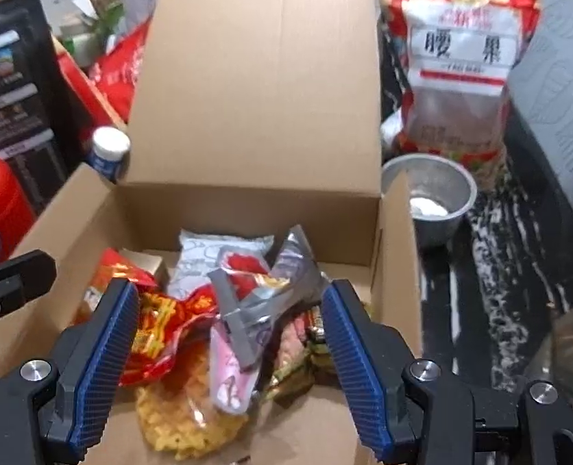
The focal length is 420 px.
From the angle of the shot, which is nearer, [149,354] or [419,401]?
[419,401]

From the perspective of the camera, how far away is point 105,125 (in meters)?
0.367

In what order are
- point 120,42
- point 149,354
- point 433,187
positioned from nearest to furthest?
point 149,354 → point 433,187 → point 120,42

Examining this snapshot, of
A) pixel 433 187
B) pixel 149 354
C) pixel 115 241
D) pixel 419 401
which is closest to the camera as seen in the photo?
pixel 419 401

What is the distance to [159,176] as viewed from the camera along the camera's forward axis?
352 millimetres

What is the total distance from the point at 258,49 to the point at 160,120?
0.110 meters

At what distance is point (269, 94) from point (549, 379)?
301 mm

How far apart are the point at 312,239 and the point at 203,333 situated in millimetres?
132

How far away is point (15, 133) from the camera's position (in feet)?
1.077

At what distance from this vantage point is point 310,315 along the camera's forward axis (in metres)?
0.295

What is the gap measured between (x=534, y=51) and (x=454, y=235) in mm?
430

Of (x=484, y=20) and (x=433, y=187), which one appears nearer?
(x=484, y=20)

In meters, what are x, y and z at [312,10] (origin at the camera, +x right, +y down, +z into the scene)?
(0.029, -0.203, 0.352)

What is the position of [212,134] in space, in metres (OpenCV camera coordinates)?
(-0.063, -0.083, 0.350)

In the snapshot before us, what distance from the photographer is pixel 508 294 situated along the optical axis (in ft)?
1.145

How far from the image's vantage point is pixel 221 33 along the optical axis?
36.4 centimetres

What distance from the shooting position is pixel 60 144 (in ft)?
1.190

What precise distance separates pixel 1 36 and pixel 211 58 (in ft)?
0.658

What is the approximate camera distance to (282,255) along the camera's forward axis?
0.322 metres

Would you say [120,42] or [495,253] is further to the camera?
[120,42]

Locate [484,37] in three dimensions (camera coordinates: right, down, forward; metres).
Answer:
(0.198, -0.179, 0.345)

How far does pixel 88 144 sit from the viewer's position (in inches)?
14.81

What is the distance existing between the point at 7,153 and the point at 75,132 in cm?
7.2
